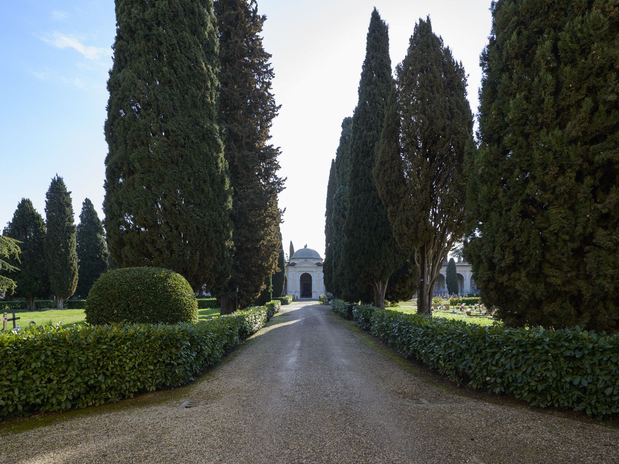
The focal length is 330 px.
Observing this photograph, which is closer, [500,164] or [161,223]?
[500,164]

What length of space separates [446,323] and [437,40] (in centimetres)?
923

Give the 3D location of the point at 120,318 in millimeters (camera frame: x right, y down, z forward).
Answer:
(-3841, 1765, 6539)

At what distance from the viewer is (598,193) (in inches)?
197

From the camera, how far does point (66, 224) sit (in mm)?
26897

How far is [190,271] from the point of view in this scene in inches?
380

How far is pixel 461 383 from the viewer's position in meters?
5.61

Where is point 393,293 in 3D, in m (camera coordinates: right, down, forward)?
(4.58, 3.39, 18.02)

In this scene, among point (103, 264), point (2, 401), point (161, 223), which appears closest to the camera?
point (2, 401)

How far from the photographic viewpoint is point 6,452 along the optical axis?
3.24m

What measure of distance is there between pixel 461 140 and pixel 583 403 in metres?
8.00

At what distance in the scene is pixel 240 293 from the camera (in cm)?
1468

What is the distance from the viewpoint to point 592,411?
4029 mm

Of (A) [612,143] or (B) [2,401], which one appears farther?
(A) [612,143]

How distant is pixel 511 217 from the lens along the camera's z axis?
5.66 meters

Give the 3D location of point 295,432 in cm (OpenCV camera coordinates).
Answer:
(-16, 224, 365)

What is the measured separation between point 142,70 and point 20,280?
25.6m

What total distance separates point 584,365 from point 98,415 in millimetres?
6190

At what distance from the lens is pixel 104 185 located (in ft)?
31.9

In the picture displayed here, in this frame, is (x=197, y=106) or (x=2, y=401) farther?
(x=197, y=106)

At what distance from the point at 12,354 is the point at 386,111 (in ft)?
38.8

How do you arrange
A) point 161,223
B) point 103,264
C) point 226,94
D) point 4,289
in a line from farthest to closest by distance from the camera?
1. point 103,264
2. point 226,94
3. point 4,289
4. point 161,223

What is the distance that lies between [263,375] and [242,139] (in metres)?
10.5
